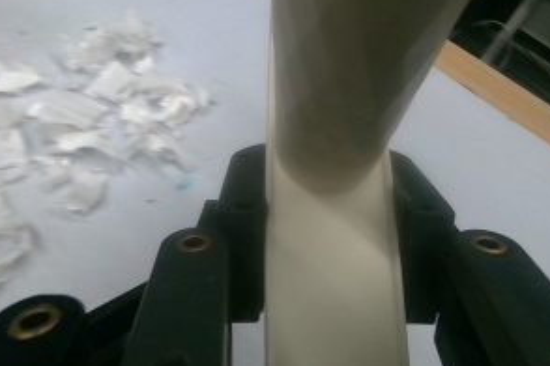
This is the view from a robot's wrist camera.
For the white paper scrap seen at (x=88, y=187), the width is 18 millimetres.
